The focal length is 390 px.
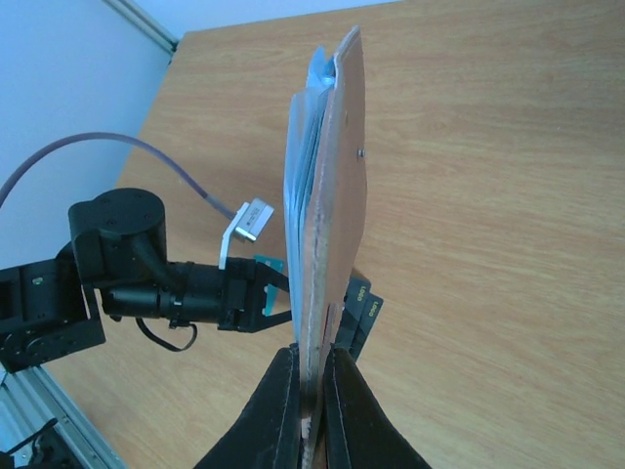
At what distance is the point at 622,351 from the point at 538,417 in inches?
3.08

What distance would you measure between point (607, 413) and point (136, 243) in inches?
14.49

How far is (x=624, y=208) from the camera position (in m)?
0.305

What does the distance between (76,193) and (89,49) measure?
0.916ft

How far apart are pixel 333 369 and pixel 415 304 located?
0.310 m

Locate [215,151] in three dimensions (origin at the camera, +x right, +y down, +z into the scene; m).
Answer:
(-0.151, -0.127, 0.613)

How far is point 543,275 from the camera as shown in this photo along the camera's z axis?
12.62 inches

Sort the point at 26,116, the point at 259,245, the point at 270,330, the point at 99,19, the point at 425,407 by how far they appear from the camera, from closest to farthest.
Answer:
the point at 425,407 < the point at 270,330 < the point at 259,245 < the point at 26,116 < the point at 99,19

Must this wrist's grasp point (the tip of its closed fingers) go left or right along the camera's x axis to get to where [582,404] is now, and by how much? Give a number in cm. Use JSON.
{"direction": "right", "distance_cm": 20.2}

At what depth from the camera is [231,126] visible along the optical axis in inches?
23.99

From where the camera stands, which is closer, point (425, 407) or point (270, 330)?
point (425, 407)

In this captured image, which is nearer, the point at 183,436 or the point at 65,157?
the point at 183,436

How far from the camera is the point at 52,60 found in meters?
0.684

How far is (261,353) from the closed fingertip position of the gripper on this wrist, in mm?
373

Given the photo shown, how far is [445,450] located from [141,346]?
439 mm

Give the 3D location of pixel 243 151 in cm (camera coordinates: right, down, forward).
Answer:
(-9.9, -11.9, 57.6)

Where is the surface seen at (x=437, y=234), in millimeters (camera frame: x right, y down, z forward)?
(126, 3, 380)

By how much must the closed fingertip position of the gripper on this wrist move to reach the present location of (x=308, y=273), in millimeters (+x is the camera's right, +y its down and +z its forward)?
(-1, -24, -8)

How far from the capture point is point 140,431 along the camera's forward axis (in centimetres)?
51.2

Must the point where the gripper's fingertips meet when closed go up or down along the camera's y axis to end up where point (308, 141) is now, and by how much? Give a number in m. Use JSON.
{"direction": "up", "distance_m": 0.057}

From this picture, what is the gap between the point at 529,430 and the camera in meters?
0.294

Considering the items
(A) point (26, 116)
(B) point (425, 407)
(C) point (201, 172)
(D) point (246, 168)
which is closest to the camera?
(B) point (425, 407)

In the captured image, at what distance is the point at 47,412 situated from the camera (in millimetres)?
635

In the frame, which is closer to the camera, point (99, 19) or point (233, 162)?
point (233, 162)

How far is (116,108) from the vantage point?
2.585ft

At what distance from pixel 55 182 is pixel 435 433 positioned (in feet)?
2.519

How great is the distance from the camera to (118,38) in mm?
762
